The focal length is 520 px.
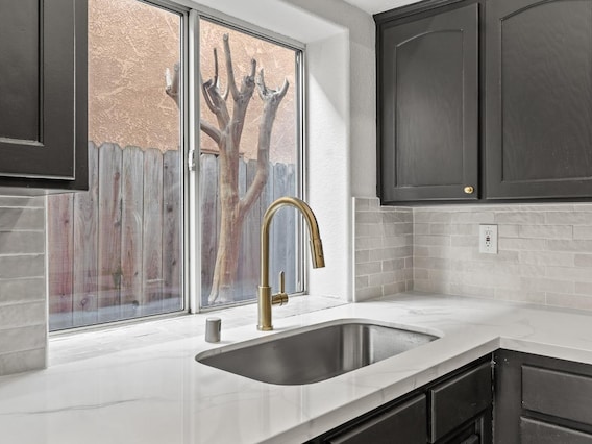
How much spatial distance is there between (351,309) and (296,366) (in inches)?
18.1

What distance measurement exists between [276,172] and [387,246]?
2.05 ft

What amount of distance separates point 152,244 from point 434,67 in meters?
1.34

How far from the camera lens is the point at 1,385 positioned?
3.88ft

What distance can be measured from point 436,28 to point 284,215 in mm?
1012

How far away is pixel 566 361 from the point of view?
5.06ft

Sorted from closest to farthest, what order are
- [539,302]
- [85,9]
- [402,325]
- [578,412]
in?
[85,9] → [578,412] → [402,325] → [539,302]

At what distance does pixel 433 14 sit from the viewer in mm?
2185

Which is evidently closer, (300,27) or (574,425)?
(574,425)

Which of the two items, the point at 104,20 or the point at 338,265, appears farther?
the point at 338,265

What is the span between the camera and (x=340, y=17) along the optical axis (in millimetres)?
2204

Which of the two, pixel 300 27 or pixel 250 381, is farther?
pixel 300 27

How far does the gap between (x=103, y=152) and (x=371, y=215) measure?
1.18 metres

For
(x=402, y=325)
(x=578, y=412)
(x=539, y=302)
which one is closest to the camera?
(x=578, y=412)

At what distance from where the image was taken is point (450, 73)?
213 centimetres

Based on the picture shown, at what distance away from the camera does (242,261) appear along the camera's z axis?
213cm

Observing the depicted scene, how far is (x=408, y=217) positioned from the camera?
2.57 metres

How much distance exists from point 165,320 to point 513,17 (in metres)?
1.69

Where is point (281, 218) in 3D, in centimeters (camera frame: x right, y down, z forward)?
(-6, -2, 234)

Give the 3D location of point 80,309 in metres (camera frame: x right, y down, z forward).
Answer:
(-0.68, 0.28, 1.66)

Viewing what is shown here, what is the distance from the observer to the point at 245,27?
6.97 ft

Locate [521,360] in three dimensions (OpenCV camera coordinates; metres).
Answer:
(0.70, 0.43, 1.63)

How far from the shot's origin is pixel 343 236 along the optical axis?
2.28 m
